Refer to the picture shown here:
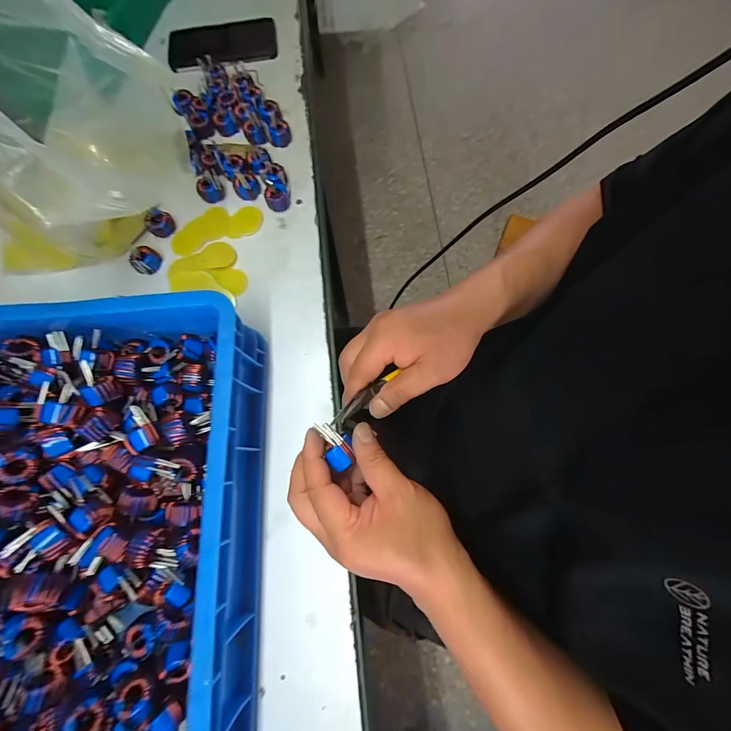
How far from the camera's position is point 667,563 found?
0.158m

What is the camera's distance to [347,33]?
1453mm

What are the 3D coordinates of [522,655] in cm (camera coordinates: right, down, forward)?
(10.7, 19.9, 23.2)

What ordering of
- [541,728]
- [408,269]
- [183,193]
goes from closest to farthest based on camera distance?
[541,728]
[183,193]
[408,269]

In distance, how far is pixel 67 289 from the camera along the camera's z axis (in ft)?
1.391

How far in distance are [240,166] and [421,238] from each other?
99.5 cm

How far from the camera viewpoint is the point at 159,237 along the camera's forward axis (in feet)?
1.427

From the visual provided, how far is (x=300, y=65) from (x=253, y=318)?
408 millimetres

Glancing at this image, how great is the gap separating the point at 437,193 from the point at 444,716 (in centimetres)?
170.6

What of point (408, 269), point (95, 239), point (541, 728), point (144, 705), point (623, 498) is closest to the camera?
point (623, 498)

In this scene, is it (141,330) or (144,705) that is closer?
(144,705)

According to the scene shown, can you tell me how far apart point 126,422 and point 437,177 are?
4.792ft

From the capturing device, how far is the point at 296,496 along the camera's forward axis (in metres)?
0.256

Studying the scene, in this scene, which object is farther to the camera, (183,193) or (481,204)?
(481,204)

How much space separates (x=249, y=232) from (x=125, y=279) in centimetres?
16.6

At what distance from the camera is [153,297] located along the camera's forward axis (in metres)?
0.309

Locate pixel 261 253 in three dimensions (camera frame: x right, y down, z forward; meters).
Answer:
(-0.132, -0.142, 0.430)

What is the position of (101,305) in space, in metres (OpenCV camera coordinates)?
(-0.242, -0.055, 0.311)

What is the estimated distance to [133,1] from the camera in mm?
541

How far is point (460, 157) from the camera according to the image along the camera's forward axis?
4.718 ft

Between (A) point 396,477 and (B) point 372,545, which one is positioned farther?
(A) point 396,477

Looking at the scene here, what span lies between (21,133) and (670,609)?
52.6cm

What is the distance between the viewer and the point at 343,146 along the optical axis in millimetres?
1415
